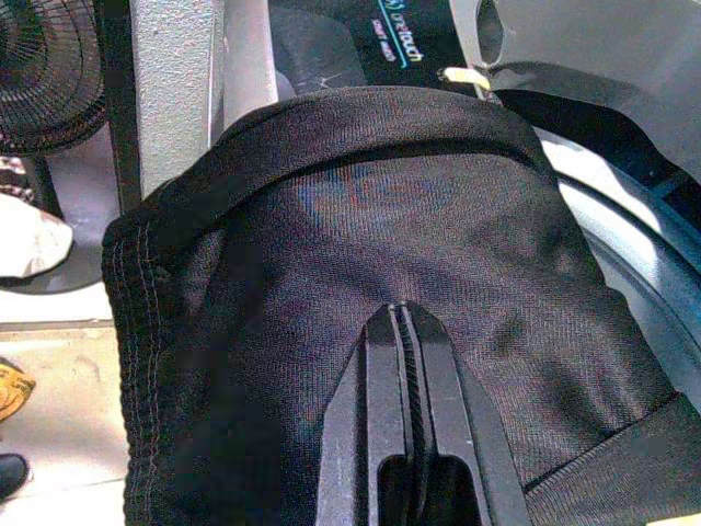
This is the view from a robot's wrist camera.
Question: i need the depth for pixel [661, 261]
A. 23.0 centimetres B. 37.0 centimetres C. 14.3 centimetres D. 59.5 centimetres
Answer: B. 37.0 centimetres

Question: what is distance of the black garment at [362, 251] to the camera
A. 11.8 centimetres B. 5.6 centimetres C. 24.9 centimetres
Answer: A. 11.8 centimetres

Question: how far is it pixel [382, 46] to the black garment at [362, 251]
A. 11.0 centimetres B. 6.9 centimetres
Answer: A. 11.0 centimetres

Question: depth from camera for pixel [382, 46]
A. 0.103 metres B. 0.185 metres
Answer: B. 0.185 metres

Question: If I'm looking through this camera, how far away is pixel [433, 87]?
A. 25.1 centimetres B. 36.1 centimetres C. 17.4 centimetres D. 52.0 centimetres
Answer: C. 17.4 centimetres

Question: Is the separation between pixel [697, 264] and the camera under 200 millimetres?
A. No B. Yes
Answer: A. No

